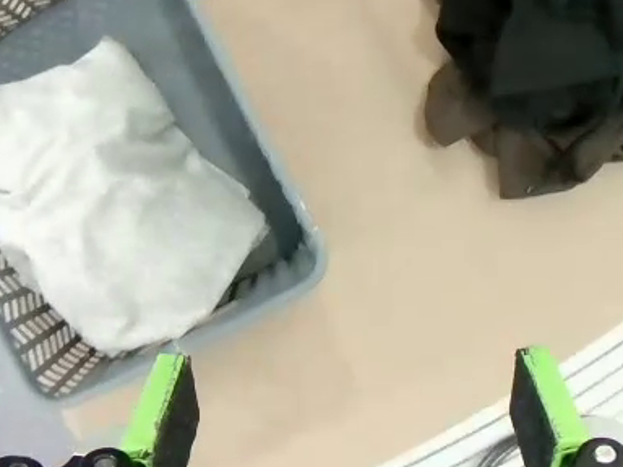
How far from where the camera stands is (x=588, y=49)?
0.35 meters

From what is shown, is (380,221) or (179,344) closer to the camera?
(179,344)

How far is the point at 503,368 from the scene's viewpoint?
0.49 m

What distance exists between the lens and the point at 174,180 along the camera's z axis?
391 millimetres

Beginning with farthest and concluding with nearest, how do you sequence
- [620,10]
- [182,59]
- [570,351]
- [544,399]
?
[570,351] → [182,59] → [620,10] → [544,399]

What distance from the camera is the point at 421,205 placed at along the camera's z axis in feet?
1.55

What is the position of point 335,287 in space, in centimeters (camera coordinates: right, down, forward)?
(1.9, 4.4, 47.7)

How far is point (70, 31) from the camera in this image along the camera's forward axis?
446 millimetres

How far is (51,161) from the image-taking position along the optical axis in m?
0.34

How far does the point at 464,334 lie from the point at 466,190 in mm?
123

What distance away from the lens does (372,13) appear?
45.7 cm

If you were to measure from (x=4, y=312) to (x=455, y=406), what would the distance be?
0.37 metres

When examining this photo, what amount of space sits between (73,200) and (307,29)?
0.770 ft

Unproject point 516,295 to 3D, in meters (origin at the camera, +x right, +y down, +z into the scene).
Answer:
(0.175, 0.056, 0.482)

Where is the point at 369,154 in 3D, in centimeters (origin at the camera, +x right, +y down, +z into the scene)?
(4.6, -6.3, 46.8)

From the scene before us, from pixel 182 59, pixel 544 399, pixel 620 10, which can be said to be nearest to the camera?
pixel 544 399

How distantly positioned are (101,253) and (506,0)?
0.33 metres

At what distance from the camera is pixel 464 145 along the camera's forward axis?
1.537 feet

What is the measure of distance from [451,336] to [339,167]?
6.73 inches

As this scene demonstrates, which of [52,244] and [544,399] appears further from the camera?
[52,244]

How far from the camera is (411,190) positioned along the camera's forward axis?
471 mm

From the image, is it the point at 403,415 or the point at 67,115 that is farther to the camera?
the point at 403,415

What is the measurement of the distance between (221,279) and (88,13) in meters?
0.26
